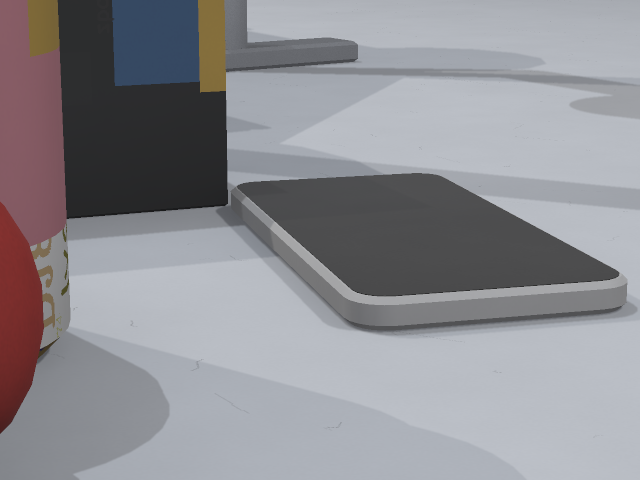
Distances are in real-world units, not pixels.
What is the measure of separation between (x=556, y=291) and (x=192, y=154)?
0.160 metres

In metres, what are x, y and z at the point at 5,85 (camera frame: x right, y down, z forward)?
(-0.062, -0.030, 0.305)

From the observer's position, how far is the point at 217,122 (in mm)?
487

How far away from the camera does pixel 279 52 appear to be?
2.805ft

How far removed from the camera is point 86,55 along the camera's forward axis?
1.531 ft

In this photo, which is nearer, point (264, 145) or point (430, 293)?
point (430, 293)

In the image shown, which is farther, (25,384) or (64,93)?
(64,93)

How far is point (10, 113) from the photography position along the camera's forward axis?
307 millimetres

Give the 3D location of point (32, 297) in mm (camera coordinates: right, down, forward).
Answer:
(-48, 10, 257)

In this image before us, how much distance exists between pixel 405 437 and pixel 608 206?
22.2 cm

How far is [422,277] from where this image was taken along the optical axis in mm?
372

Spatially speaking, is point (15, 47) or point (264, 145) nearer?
point (15, 47)

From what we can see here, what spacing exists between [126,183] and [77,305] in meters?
0.106

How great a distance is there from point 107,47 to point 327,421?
0.676 feet

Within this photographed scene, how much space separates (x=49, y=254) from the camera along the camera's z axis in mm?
324

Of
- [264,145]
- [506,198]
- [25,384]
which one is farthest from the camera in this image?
[264,145]

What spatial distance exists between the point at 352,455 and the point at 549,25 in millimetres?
861

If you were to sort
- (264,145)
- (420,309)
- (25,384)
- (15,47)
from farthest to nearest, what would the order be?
(264,145) → (420,309) → (15,47) → (25,384)

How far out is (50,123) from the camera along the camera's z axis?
321mm

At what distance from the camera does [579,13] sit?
1202mm

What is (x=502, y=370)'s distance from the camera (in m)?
0.328

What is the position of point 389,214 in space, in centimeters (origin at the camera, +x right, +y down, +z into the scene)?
(2.0, -0.7, 44.2)

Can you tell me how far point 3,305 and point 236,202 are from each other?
23.0 cm
